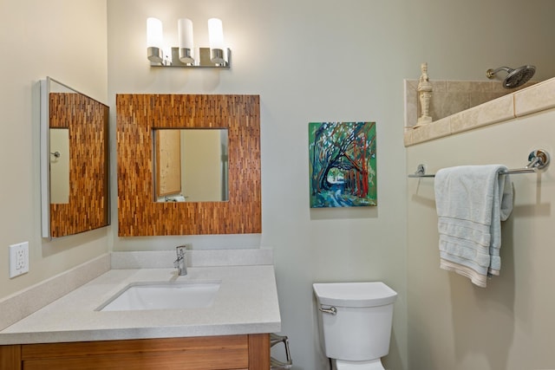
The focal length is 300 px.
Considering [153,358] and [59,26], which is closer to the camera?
[153,358]

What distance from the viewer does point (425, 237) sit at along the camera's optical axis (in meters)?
1.63

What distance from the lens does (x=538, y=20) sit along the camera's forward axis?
183 cm

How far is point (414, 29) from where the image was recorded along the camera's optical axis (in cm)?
182

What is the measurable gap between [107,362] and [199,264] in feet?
2.39

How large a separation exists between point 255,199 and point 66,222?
0.89 meters

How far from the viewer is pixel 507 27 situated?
183 centimetres

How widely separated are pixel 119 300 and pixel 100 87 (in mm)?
1117

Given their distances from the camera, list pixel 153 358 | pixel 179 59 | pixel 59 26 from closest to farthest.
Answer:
pixel 153 358 < pixel 59 26 < pixel 179 59

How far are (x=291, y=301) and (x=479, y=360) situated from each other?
921 millimetres

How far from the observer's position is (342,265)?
5.92ft

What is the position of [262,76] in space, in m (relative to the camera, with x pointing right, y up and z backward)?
(-0.09, 0.63, -1.77)

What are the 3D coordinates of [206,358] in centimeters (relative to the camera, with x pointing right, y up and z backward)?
(-24, -59, -104)

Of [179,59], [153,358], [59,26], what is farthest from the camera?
[179,59]

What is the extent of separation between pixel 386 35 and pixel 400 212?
1.06m

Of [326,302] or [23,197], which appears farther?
[326,302]

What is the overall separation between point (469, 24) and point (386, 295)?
1662 mm

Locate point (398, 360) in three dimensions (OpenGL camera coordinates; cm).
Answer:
(72, -105, -183)

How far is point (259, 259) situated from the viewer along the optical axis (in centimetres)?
176

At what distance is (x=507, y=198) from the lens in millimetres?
1042

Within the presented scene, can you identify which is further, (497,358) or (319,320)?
(319,320)

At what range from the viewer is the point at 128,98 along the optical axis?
1.68 metres

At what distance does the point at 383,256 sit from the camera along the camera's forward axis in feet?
5.96
